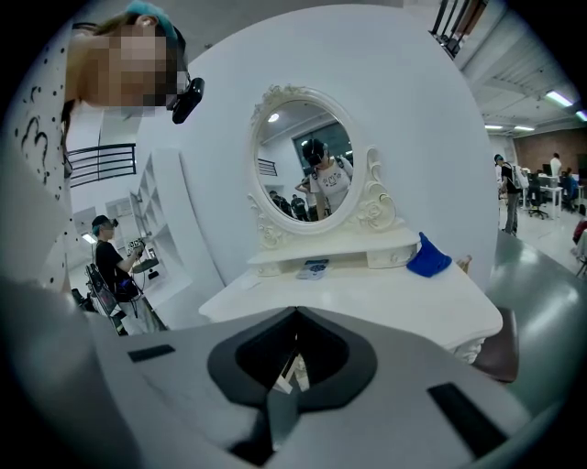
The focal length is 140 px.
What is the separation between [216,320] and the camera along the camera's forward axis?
0.426 m

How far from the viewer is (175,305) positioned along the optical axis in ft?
2.553

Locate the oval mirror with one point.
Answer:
(308, 160)

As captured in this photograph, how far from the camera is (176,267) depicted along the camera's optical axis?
132.2 cm

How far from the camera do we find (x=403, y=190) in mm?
435

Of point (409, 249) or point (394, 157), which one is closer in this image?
point (409, 249)

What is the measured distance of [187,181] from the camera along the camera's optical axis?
3.191 feet

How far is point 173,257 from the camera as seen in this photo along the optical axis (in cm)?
131.2

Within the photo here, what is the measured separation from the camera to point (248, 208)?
2.505ft

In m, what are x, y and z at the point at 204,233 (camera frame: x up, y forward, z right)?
(0.025, 1.057, -0.760)

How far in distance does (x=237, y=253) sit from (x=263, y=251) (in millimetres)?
298

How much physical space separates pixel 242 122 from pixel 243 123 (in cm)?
1.2

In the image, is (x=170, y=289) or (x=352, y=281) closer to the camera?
(x=352, y=281)

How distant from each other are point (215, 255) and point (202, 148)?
0.846 meters

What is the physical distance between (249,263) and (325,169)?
0.560 metres

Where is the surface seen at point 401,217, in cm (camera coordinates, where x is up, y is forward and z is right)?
(7.2, 46.2, 41.3)

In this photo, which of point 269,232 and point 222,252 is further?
point 222,252

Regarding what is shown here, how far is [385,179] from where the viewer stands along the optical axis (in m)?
0.448
